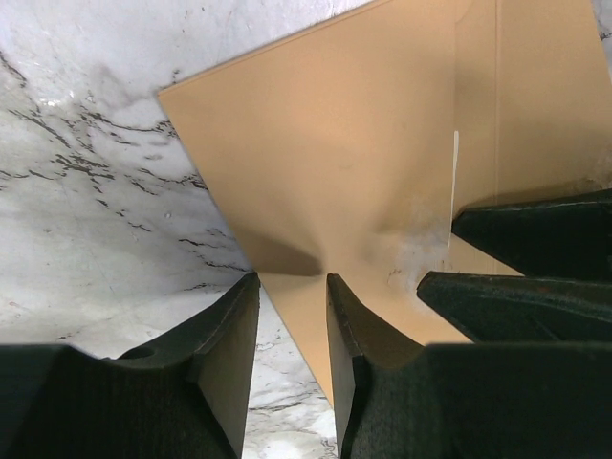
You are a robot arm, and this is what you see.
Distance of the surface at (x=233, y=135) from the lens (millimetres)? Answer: The surface at (x=233, y=135) sits about 116 mm away.
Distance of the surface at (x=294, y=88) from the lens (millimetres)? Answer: The surface at (x=294, y=88) sits about 114 mm away.
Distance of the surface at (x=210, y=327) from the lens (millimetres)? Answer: The surface at (x=210, y=327) sits about 91 mm away.
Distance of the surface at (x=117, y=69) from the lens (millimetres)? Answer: The surface at (x=117, y=69) sits about 98 mm away.
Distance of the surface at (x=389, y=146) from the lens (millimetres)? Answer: The surface at (x=389, y=146) sits about 135 mm away.
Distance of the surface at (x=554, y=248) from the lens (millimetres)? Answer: The surface at (x=554, y=248) sits about 148 mm away.
